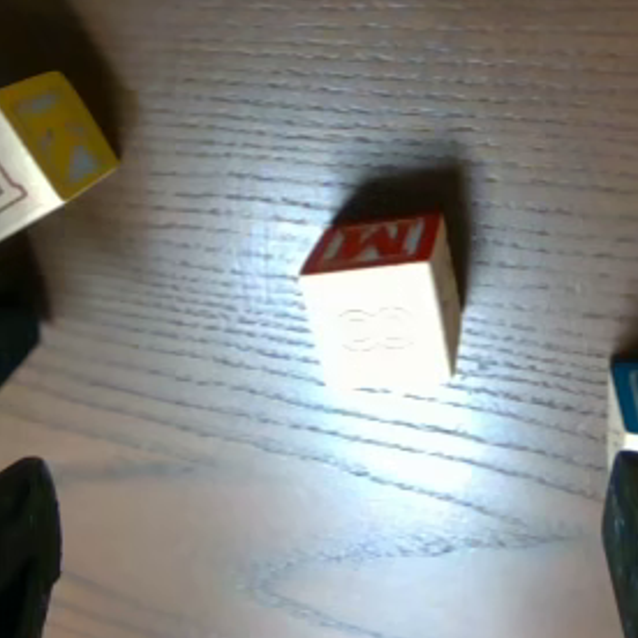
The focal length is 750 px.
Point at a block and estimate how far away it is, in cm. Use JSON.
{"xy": [377, 283], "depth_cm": 16.3}
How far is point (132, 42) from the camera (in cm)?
18.7
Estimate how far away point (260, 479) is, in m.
0.232
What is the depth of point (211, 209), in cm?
20.0
